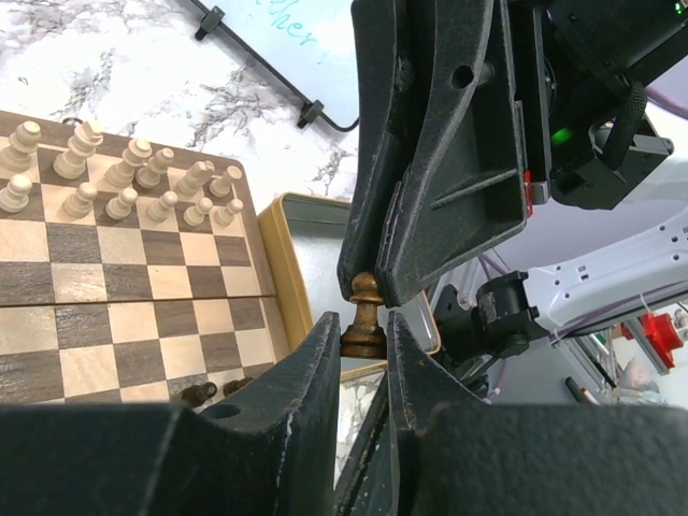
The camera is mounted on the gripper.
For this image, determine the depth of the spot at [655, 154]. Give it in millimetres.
About 266 millimetres from the camera.
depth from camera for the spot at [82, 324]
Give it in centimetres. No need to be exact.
The depth is 31 centimetres.
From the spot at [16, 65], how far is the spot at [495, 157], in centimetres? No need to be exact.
Close to 39 centimetres.
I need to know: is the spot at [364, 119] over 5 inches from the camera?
Yep.
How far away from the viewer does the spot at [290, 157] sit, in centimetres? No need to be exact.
57 centimetres from the camera.
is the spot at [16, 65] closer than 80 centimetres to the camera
Yep.
